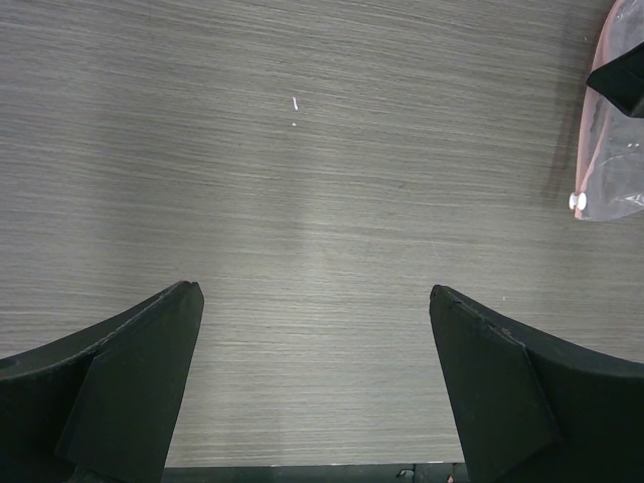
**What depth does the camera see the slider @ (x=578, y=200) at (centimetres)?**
35.2

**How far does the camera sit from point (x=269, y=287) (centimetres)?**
34.8

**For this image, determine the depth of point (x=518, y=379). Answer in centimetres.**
8.4

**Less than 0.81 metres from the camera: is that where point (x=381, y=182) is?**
Yes.

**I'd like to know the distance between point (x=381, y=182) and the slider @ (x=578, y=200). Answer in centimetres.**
17.7

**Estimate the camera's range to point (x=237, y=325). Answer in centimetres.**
34.7

